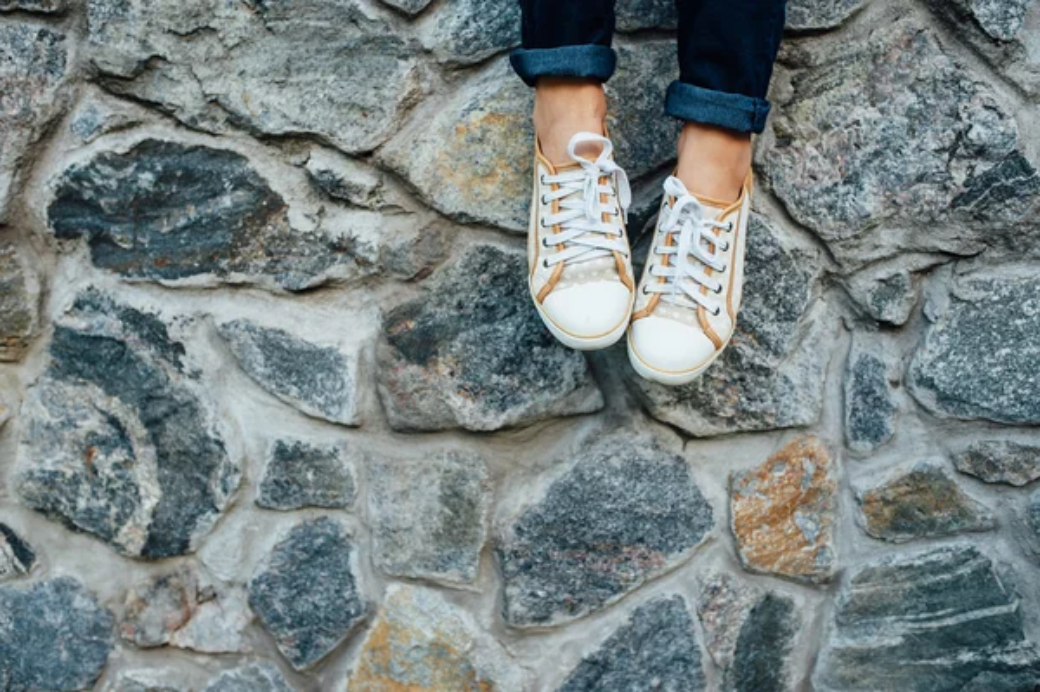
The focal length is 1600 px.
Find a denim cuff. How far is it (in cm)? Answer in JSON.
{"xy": [564, 63], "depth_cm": 152.6}
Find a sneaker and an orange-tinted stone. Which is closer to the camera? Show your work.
Sneaker: pixel (581, 247), depth ≈ 155.0 cm
Orange-tinted stone: pixel (787, 512), depth ≈ 175.2 cm
Compare the depths: 155.0 < 175.2
Answer: sneaker
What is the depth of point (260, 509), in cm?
174.2
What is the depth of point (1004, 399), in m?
1.704
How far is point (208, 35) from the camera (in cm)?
166.7
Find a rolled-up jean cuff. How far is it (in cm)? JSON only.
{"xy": [716, 108], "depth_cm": 151.7}
